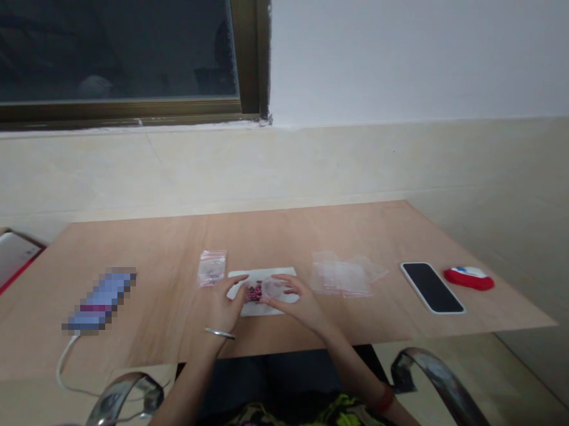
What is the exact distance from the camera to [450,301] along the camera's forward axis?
0.499m

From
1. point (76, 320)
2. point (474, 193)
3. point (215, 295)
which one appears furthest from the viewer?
point (474, 193)

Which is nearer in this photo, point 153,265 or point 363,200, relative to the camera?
point 153,265

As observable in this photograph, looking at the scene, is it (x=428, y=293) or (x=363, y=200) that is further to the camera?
(x=363, y=200)

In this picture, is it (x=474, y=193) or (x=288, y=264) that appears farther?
(x=474, y=193)

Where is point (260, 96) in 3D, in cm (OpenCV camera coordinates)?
(-5.6, -34.6, 46.5)

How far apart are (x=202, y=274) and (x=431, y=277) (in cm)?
56.1

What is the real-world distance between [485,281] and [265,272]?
0.508 m

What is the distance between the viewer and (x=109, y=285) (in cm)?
44.6

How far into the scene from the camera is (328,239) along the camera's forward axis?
0.650m

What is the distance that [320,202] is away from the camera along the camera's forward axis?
0.791 metres

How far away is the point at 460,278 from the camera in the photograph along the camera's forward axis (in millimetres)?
537

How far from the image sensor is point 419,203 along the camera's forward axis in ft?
2.787

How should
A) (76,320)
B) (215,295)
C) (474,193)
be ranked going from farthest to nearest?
(474,193)
(76,320)
(215,295)

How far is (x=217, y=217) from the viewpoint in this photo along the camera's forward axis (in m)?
0.723

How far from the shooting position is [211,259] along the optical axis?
55.2 cm

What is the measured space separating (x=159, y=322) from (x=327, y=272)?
40.7cm

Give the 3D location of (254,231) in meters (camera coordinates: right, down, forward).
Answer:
(-0.098, 0.080, 0.673)

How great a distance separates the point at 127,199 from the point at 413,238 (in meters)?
0.902

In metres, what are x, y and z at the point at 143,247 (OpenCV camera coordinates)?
(-0.423, 0.136, 0.588)

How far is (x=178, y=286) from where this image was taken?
49.1 centimetres

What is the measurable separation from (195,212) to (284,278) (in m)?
0.467

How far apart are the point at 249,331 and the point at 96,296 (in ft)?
1.170
